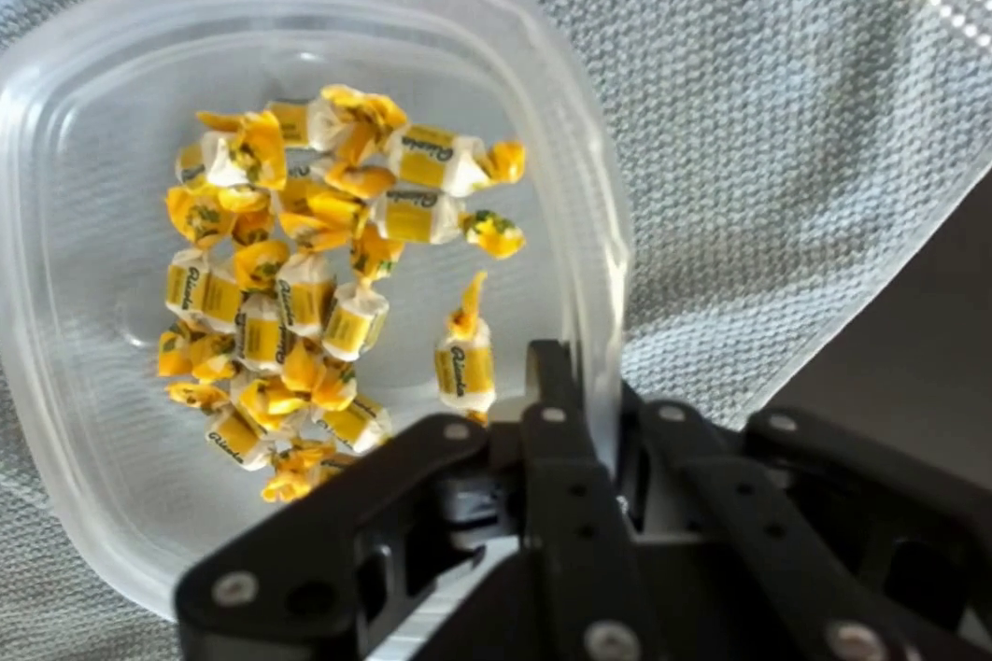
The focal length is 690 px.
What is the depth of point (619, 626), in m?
0.072
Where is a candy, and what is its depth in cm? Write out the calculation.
Pixel: (440, 160)
Edge pixels: (387, 151), (522, 175)
Span in pixels = sqrt((522 - 387)**2 + (175 - 151)**2) = 137 px
Physical span ~ 3.6 cm
Depth = focal length * physical span / span in pixels = 690 * 3.6 / 137 = 18.1 cm
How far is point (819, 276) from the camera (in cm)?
25.3
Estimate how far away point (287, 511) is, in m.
0.100
